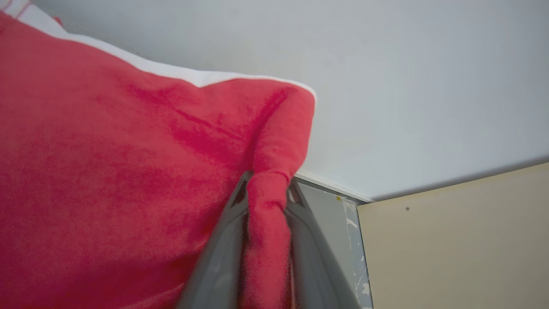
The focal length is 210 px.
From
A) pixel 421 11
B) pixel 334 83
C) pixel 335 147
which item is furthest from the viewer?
pixel 335 147

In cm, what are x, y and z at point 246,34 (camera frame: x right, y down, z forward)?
(-4.0, -18.1, 27.9)

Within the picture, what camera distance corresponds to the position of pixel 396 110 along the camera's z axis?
1.283 feet

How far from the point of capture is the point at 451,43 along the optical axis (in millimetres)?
283

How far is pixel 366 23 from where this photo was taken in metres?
0.265

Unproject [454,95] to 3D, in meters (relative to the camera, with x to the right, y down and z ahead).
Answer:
(0.306, -0.130, 0.353)

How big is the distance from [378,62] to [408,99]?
0.344 ft

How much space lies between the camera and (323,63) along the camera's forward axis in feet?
1.030

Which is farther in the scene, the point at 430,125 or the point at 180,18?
the point at 430,125

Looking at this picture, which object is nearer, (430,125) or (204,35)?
(204,35)

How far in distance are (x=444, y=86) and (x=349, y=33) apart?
7.74 inches

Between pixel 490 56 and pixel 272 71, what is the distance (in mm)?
320

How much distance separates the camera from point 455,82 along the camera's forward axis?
0.333 meters

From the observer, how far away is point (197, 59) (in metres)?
0.310

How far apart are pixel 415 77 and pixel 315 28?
0.184 metres

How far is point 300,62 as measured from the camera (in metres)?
0.312

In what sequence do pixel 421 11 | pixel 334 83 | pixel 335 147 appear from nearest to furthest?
pixel 421 11, pixel 334 83, pixel 335 147

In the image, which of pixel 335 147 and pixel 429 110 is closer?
pixel 429 110

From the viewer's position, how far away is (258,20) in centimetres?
26.3

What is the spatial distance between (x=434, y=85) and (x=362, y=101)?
0.115 meters

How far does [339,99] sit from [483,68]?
217 millimetres

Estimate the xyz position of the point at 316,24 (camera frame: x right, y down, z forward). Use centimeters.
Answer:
(5.2, -18.7, 26.7)

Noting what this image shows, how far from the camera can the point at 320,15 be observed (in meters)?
0.258
